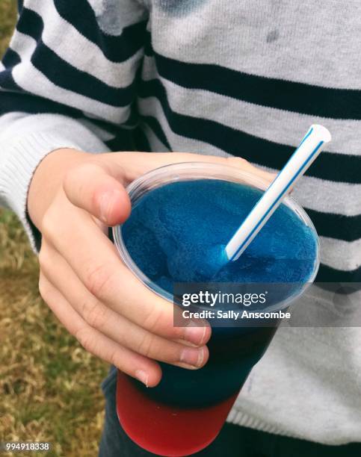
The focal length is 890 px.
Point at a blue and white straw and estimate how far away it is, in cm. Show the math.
Position in the image: (278, 190)
Opposite edges: (227, 257), (324, 127)
Span in pixels = √((324 − 227)² + (257 − 127)²) = 162 px
Real span ≈ 7.1 cm
Distance = focal length × real span ÷ span in pixels = 890 × 7.1 ÷ 162 = 39.0 cm
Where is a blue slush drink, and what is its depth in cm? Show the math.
Position in the image: (196, 254)
Opposite edges: (182, 453), (223, 169)
Span in pixels = √((223 − 182)² + (453 − 169)²) = 287 px
Real span ≈ 13.8 cm
Distance = focal length × real span ÷ span in pixels = 890 × 13.8 ÷ 287 = 42.8 cm
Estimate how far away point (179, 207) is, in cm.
42.6
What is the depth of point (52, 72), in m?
0.55
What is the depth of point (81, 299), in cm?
42.9
